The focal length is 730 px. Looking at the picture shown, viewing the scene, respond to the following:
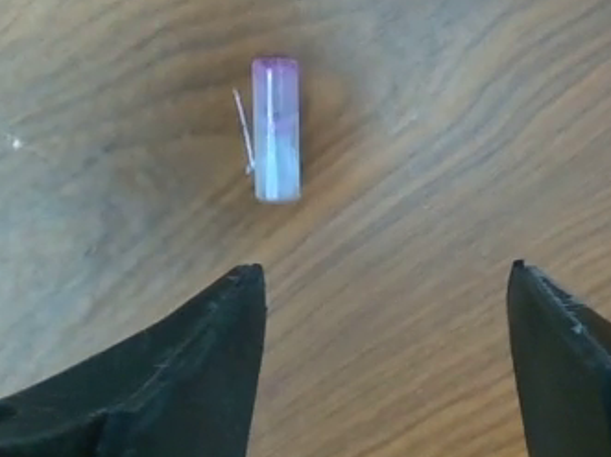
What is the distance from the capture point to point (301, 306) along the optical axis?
233 millimetres

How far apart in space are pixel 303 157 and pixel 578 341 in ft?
0.422

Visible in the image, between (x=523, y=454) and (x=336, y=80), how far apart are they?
0.527ft

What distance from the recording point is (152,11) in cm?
19.4

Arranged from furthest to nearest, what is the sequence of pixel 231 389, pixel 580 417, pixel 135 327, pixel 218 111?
pixel 135 327, pixel 218 111, pixel 231 389, pixel 580 417

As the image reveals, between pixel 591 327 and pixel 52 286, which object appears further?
pixel 52 286

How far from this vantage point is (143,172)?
21.0 centimetres

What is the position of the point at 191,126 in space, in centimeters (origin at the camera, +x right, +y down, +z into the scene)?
(-3.1, -2.9, 20.7)

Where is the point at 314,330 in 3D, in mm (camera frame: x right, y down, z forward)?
(3, 33, 237)

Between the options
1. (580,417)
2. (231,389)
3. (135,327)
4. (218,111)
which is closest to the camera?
(580,417)

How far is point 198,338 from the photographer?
104 millimetres

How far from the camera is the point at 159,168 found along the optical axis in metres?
0.210

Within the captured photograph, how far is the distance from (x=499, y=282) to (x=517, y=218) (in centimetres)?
2.3

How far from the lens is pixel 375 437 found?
0.841ft

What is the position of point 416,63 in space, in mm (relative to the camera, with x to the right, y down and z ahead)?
(32, -48, 208)

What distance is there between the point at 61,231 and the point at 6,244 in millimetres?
15

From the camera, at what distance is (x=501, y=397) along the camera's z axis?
25.9 centimetres

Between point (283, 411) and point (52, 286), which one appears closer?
point (52, 286)

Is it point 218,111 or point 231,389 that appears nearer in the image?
point 231,389

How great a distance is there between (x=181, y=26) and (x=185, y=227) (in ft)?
0.189

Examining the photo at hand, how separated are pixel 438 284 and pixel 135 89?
112mm

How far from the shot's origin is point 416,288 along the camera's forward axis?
0.237 meters

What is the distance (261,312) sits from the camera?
0.487 ft
